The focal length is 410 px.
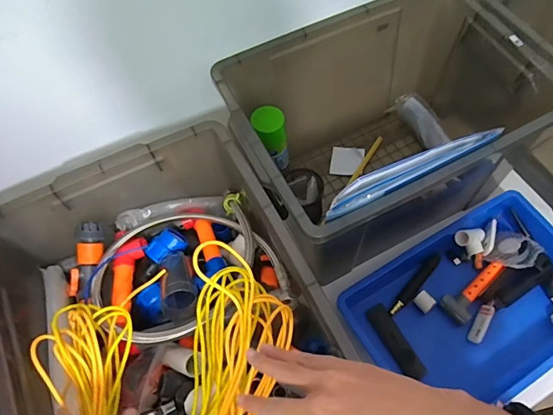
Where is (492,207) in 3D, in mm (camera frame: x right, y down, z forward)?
(440, -1, 789)

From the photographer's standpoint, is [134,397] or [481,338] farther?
[481,338]

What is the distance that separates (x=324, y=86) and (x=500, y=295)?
532mm

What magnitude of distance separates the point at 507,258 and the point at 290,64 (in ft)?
1.774

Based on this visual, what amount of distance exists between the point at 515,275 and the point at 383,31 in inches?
20.76

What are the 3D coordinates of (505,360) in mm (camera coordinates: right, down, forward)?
(419, 280, 694)

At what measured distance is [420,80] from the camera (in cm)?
91.3

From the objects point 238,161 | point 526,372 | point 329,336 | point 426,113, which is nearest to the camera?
point 329,336

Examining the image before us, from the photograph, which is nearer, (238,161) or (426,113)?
(238,161)

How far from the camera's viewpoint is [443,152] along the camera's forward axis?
1.859ft

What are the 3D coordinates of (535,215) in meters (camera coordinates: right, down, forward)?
(0.505, 0.014, 0.745)

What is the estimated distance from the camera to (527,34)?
670mm

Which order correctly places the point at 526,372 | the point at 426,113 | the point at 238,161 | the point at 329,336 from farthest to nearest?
the point at 426,113
the point at 526,372
the point at 238,161
the point at 329,336

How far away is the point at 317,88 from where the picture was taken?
82.6 cm

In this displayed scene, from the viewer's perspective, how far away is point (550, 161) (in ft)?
2.578

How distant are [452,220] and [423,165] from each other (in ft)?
1.070

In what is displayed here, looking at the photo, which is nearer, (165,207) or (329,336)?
(329,336)

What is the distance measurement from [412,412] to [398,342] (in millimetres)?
473

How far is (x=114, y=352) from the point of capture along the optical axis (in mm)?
519

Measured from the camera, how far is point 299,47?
29.00 inches

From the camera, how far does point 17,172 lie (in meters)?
0.711

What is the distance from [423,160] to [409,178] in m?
0.037

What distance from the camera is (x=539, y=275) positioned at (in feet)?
2.335
